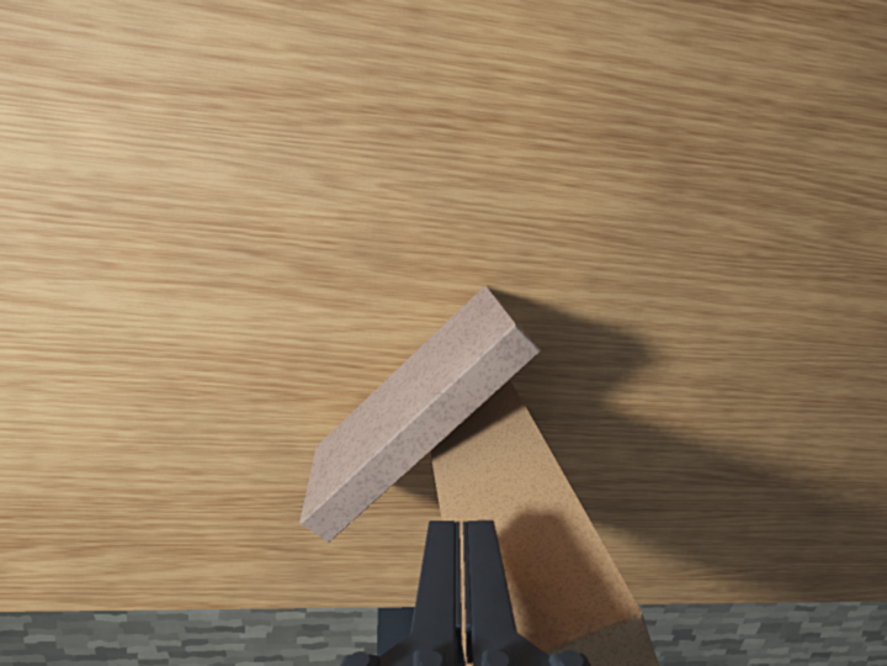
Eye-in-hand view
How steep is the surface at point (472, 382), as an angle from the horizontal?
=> 0°.
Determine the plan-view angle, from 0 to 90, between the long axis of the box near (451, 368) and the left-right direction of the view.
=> 44°.
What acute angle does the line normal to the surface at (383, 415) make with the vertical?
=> 90°.
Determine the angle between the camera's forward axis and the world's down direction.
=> 21°.
